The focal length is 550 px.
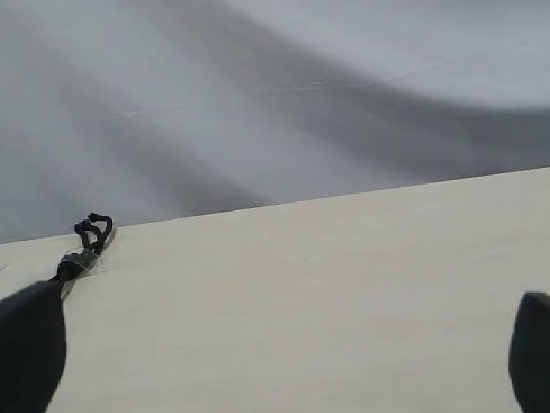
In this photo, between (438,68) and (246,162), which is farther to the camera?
(246,162)

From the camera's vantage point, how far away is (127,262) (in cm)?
63.8

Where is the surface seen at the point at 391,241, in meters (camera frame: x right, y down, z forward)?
(0.119, 0.035, 0.564)

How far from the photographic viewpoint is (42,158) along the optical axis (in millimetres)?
872

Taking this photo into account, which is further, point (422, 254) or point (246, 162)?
point (246, 162)

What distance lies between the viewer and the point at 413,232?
0.572 m

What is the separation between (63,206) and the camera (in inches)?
35.87

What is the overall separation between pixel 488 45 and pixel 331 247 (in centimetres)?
34.0

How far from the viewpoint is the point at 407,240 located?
560 millimetres

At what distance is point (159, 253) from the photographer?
0.644 metres

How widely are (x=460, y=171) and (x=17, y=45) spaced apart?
0.649 meters

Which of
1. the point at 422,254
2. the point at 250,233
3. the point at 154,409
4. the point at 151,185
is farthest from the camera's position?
the point at 151,185

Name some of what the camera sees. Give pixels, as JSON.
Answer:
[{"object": "band", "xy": [72, 266]}]

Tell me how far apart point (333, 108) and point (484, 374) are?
45.6 cm

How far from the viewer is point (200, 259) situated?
0.613 metres

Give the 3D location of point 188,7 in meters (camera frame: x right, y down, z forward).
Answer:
(-0.115, -0.264, 0.728)

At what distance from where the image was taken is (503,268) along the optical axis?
0.487 metres

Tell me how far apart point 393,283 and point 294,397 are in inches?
6.01
